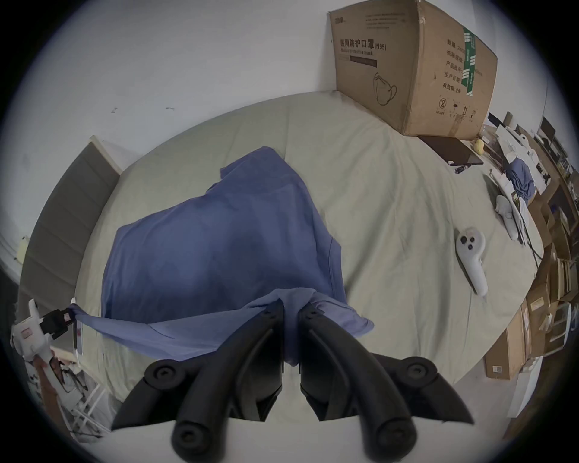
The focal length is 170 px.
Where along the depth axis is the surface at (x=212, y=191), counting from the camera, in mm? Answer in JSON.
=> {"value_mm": 379}
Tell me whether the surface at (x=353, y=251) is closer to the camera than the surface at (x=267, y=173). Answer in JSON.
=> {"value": true}
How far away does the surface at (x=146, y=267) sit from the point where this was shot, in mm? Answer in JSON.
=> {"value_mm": 307}
